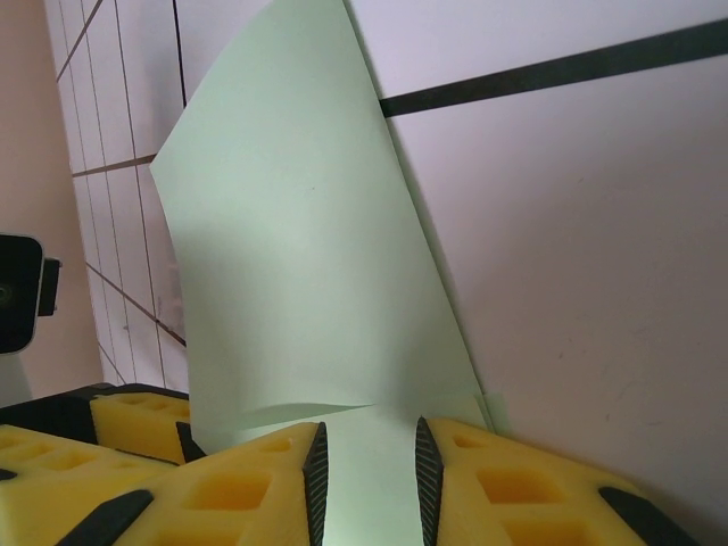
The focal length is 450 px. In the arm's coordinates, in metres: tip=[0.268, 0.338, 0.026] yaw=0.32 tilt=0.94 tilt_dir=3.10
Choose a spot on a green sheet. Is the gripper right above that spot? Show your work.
Green sheet: at (320, 317)
Spot straight below the gripper: (415, 425)
Offset right in the picture ≈ -0.029 m
Offset up in the picture ≈ 0.020 m
Picture right, in the arm's axes = (cos(yaw), sin(yaw)) = (cos(0.32), sin(0.32)) = (0.949, 0.315)
Picture up, in the arm's axes = (-sin(yaw), cos(yaw)) = (-0.315, 0.949)
Move = offset right * picture right + offset up * picture up = -0.029 * (0.949, 0.315) + 0.020 * (-0.315, 0.949) = (-0.034, 0.010) m
New position = tip + move = (0.268, 0.338) + (-0.034, 0.010) = (0.234, 0.348) m
Distance to move = sqrt((-0.034)^2 + 0.010^2) = 0.035 m
Lined up (within 0.02 m)? 0.035 >= 0.02, so no
